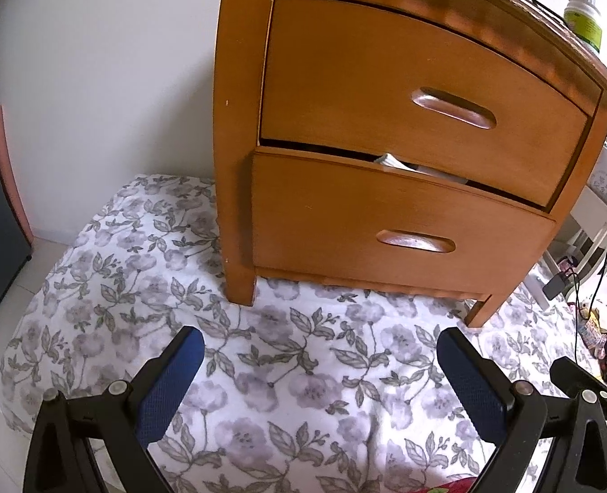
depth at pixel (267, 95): 23 centimeters.
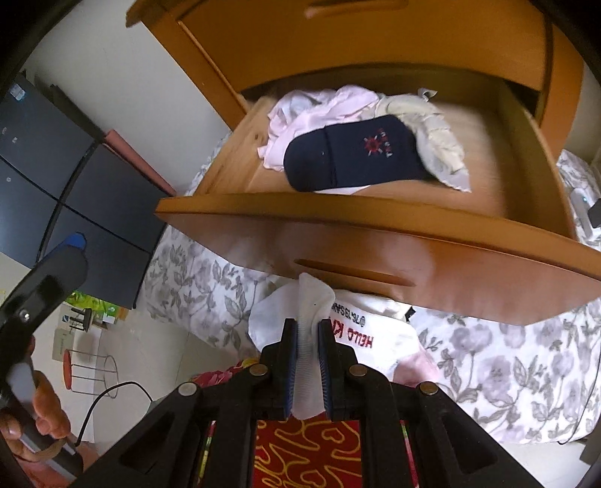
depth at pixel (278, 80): 28 centimeters.
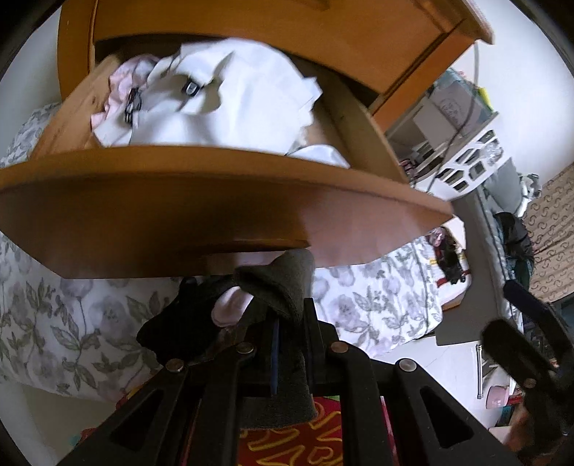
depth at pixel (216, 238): 13 centimeters.
